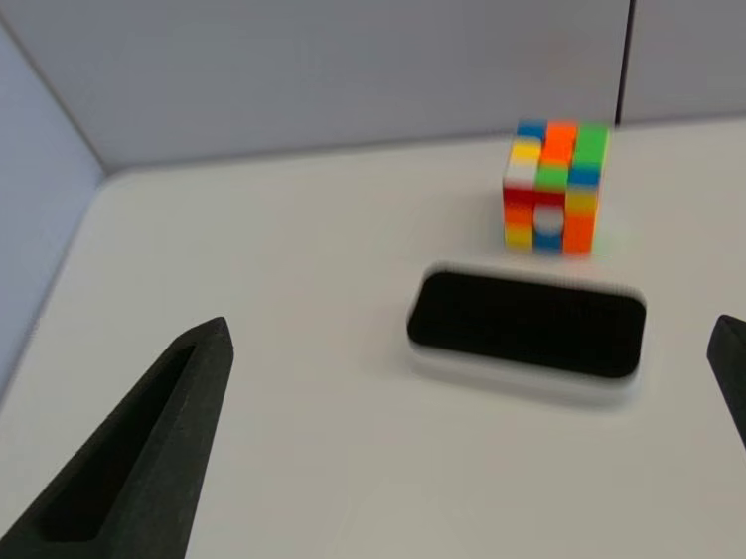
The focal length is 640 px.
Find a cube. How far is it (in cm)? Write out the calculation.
Pixel: (555, 186)
Endpoints: (542, 252), (561, 121)
Span in the image = sqrt((561 - 542)^2 + (252 - 121)^2) = 132 px
True span: about 8.0 cm
Distance from the camera = focal length * true span / span in the image = 640 * 8.0 / 132 = 38.8 cm
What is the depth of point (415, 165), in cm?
48.0
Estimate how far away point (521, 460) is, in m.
0.342
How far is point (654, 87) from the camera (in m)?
0.448
